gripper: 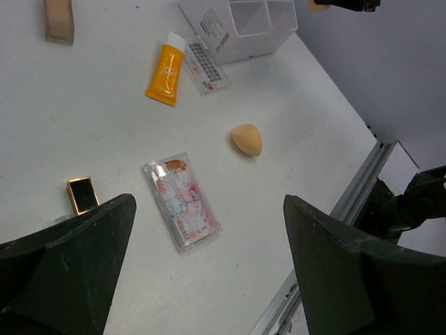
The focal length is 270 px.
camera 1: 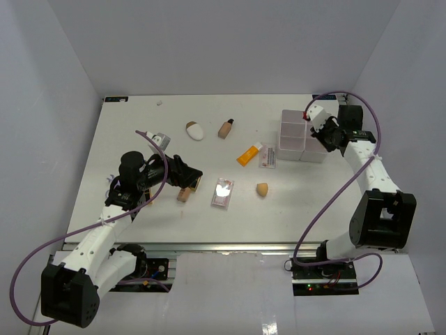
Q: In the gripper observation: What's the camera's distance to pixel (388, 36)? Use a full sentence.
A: In camera coordinates, pixel (388, 36) has a depth of 62.4 centimetres.
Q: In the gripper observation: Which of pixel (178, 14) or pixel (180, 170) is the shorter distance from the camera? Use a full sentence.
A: When pixel (178, 14) and pixel (180, 170) are compared by distance to the camera, the closer is pixel (180, 170).
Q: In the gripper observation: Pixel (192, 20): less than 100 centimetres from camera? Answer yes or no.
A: Yes
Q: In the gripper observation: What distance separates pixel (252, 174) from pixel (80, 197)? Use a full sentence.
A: In the real scene, pixel (252, 174) and pixel (80, 197) are separated by 25.3 centimetres, point to point.
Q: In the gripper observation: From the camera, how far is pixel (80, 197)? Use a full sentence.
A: The z-distance from the camera to pixel (80, 197) is 28.0 centimetres.
